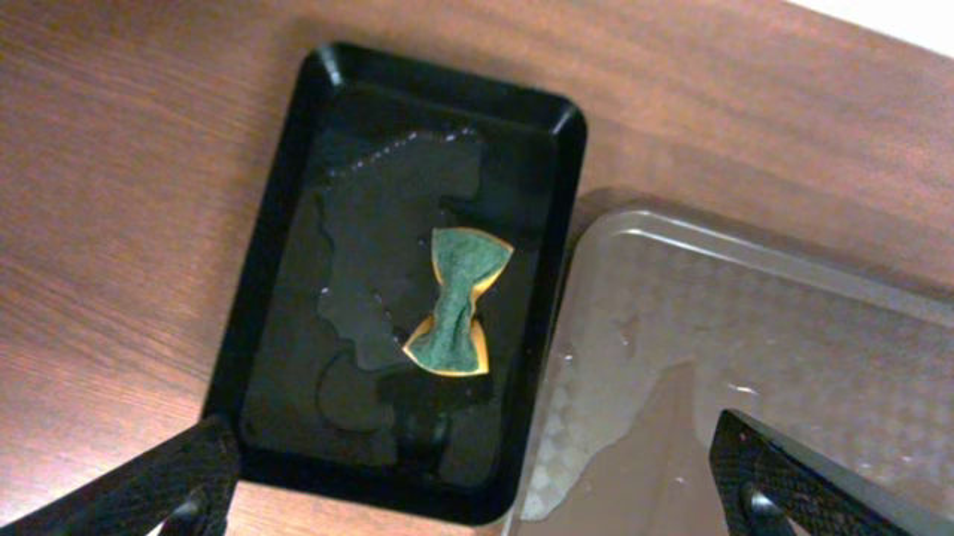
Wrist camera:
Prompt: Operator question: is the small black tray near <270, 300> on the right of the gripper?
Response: Nope.

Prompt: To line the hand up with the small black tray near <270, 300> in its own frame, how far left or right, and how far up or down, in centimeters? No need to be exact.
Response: left: 14, then down: 9

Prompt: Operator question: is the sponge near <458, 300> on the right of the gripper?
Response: Nope.

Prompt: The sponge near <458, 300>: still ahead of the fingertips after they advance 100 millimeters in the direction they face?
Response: Yep.

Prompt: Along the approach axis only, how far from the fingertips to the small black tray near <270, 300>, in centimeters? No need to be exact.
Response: 21

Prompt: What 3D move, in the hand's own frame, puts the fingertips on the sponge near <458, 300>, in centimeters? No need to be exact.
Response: left: 1, then down: 8, then forward: 19

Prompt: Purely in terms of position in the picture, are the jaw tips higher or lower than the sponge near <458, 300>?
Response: Lower.

